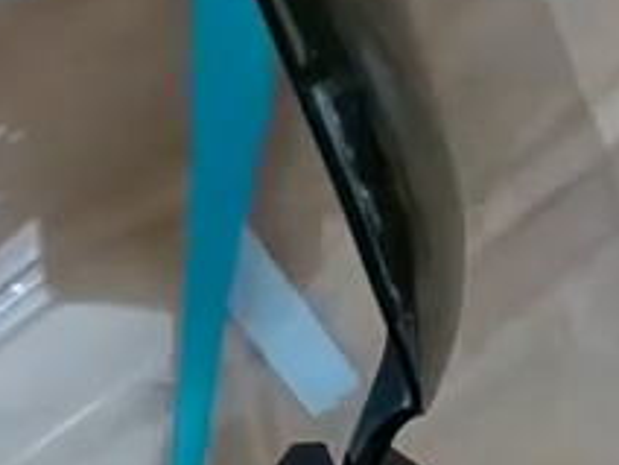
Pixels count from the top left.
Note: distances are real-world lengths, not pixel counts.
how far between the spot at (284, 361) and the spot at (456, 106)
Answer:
Approximately 0.045 metres.
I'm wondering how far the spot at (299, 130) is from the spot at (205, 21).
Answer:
Approximately 0.019 metres.
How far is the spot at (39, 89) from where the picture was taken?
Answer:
Approximately 0.124 metres.
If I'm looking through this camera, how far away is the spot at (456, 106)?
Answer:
Approximately 0.136 metres.
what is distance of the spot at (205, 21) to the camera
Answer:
Approximately 0.125 metres.
